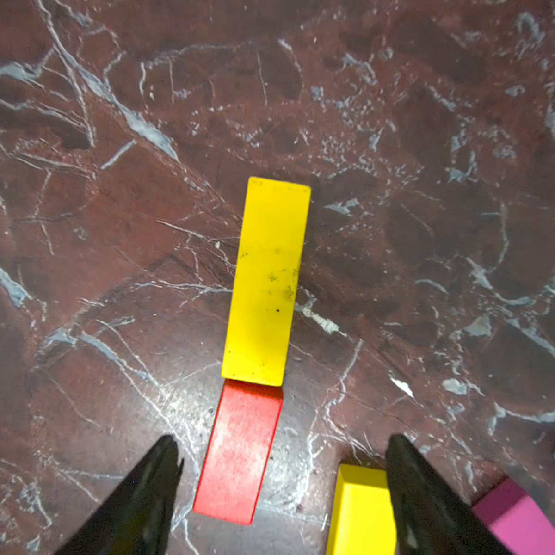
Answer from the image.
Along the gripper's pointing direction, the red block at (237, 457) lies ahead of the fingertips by 1.3 inches.
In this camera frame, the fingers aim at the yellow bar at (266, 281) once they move up.
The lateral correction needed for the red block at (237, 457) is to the left.
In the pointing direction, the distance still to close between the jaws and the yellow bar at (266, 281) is 2.7 inches.
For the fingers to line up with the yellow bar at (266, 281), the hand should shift 0.3 inches left.
